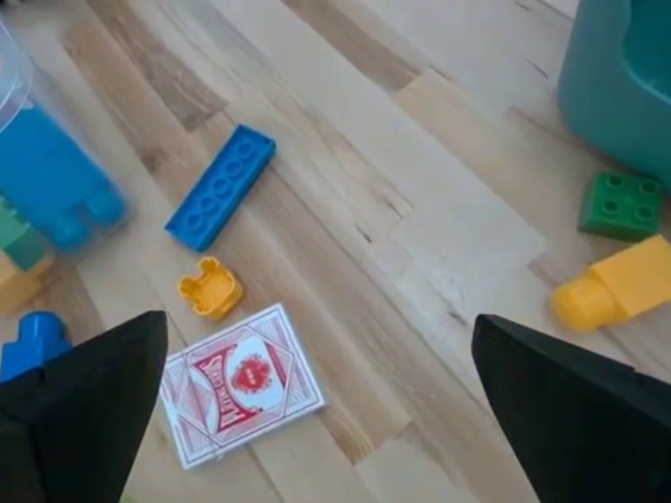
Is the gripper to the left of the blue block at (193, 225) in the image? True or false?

False.

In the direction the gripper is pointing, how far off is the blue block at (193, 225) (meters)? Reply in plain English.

The approach depth from the fingertips to the blue block at (193, 225) is about 0.212 meters.

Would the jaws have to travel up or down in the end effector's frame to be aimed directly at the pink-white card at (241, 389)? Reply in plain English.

For pointing at the pink-white card at (241, 389), the required vertical shift in the gripper's frame is down.

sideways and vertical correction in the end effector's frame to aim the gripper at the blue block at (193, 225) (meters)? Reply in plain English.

To center the blue block at (193, 225) on the tool axis, the gripper moves 0.072 meters left and 0.039 meters down.

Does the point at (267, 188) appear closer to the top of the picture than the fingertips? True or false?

True.

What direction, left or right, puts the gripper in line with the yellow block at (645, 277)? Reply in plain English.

To reach the yellow block at (645, 277), the hand has to go right.

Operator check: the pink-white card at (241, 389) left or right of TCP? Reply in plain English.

To grasp the pink-white card at (241, 389), the jaws have to slide left.

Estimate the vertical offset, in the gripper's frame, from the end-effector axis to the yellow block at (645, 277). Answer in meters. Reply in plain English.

The up/down offset of the yellow block at (645, 277) from the tool axis, in the tool frame, is 0.036 meters down.

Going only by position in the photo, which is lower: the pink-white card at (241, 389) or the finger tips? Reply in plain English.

The pink-white card at (241, 389) is lower in the photo.

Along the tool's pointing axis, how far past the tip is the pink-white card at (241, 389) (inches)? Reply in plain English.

The approach depth from the fingertips to the pink-white card at (241, 389) is about 5.0 inches.

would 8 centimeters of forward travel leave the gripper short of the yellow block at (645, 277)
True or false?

True.

